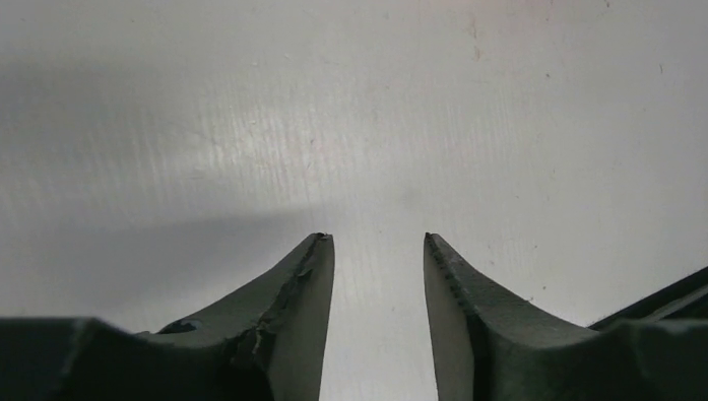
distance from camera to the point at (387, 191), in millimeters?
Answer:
about 221 millimetres
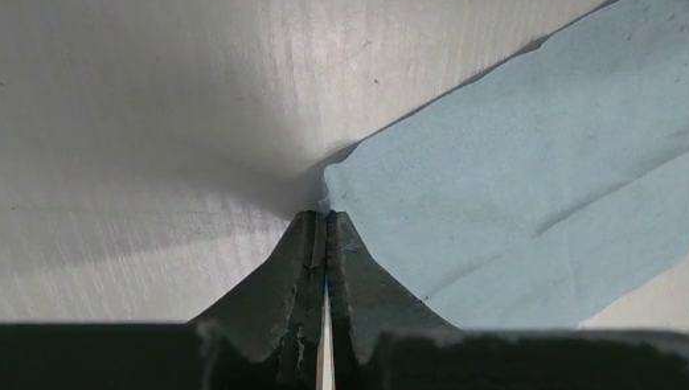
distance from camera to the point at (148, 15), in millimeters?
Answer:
about 112 millimetres
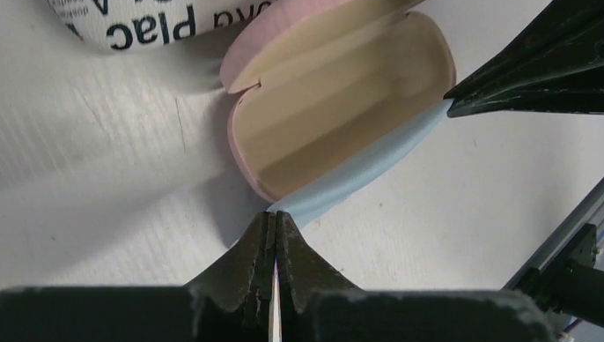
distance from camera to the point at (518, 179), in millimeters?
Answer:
about 384 millimetres
